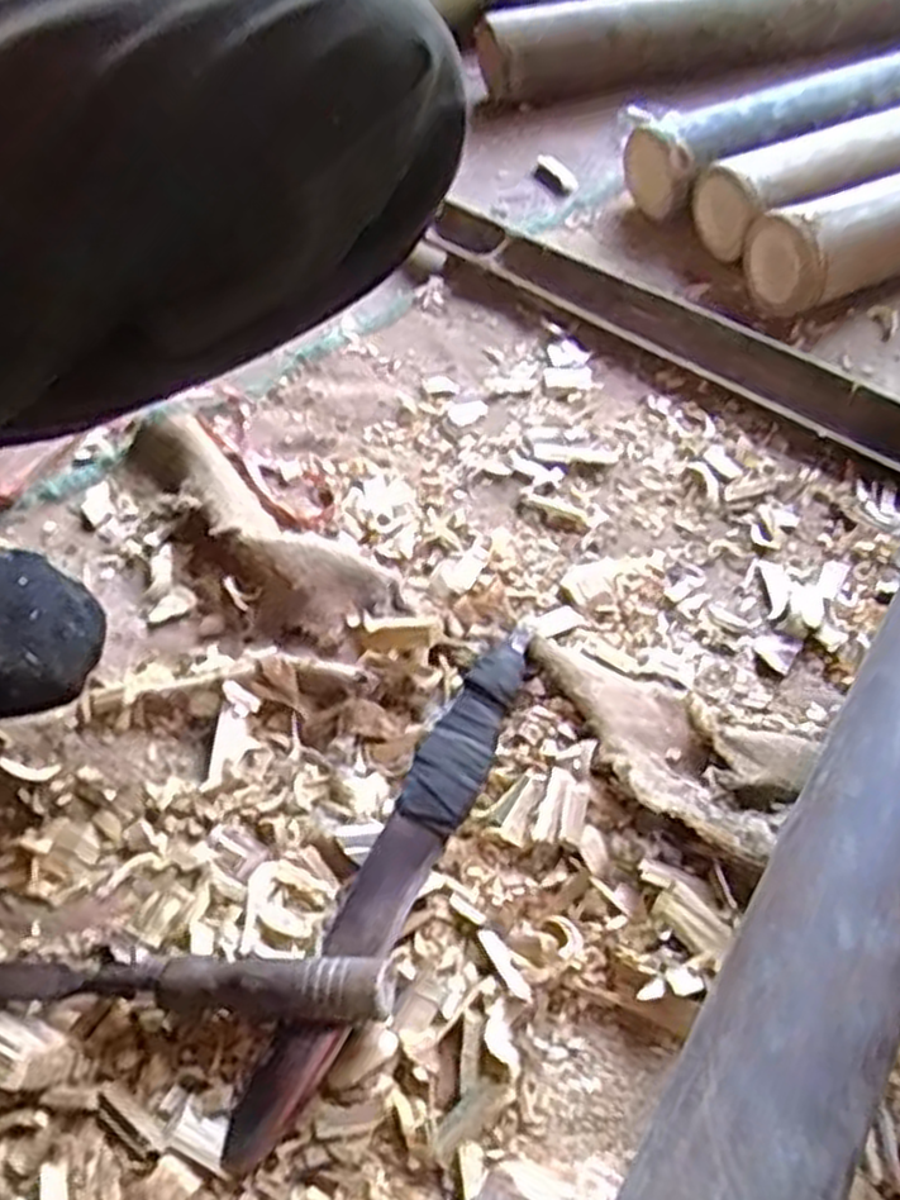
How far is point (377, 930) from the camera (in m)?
0.45
